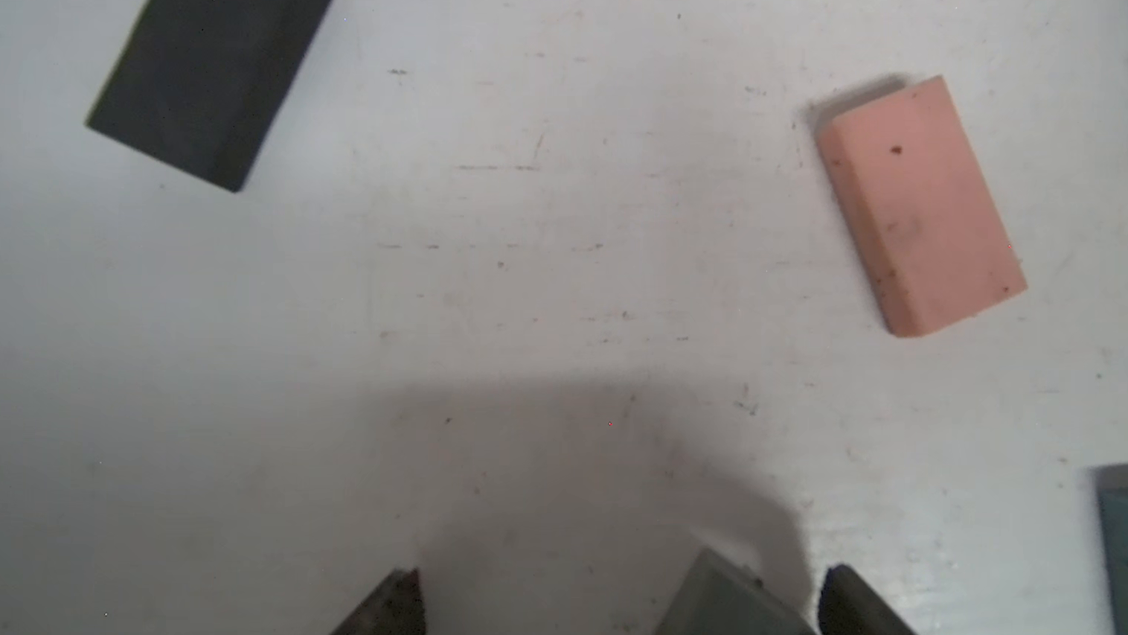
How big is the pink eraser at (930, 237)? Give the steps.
Actual size ≈ 4.3 cm
Endpoints: (876, 100), (962, 318)
Size in pixels = sqrt((962 - 876)^2 + (318 - 100)^2) = 234 px
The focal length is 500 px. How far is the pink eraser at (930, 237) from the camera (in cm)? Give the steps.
Distance from the camera = focal length * actual size / size in pixels = 500 * 4.3 / 234 = 9.2 cm
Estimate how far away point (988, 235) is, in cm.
9.8
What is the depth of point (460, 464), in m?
0.10
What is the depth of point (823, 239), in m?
0.10
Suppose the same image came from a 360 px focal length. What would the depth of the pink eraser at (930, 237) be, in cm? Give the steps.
Distance from the camera = focal length * actual size / size in pixels = 360 * 4.3 / 234 = 6.6 cm
